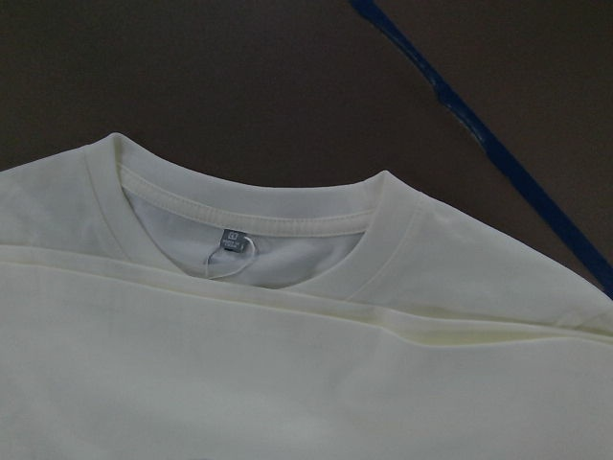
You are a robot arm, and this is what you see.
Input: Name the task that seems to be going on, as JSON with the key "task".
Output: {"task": "folding or laying out a shirt"}
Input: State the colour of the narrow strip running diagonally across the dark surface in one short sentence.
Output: The strip is blue.
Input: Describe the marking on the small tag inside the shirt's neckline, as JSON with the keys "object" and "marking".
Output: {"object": "neck tag", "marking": "small light lettering on a darker background"}
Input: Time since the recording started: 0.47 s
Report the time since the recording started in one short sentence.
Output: The time since the recording started is 0.47 s.
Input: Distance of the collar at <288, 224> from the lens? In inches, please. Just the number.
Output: 10.2
